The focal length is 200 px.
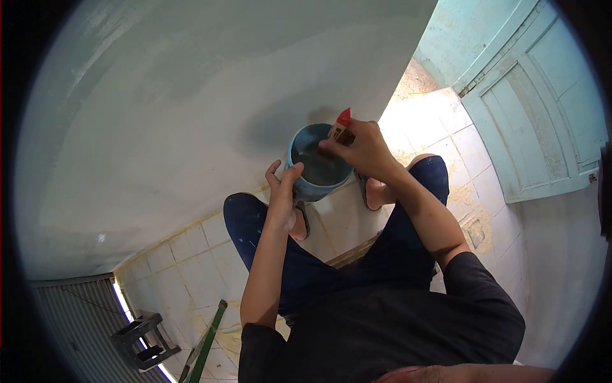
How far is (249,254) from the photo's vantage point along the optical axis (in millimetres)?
398

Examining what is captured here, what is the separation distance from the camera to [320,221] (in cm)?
91.0

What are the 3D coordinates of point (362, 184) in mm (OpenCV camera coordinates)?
(222, -35, 884)

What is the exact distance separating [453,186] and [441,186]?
2.400 feet

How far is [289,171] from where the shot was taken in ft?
1.102

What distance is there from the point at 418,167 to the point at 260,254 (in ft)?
1.254

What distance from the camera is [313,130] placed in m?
0.400

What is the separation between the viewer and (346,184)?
0.918 m

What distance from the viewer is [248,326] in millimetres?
320

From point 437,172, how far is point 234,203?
0.453 meters

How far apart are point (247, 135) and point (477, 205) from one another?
4.035 feet

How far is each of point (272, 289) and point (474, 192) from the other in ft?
3.859

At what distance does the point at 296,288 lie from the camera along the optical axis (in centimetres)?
45.8

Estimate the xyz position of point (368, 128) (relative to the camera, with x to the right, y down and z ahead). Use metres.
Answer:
(0.087, -0.101, 0.295)

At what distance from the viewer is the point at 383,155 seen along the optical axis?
0.299 m

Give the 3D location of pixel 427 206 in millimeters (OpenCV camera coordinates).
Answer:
(209, 28, 319)

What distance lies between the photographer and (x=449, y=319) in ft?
0.615

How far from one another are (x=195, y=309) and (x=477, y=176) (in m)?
1.905
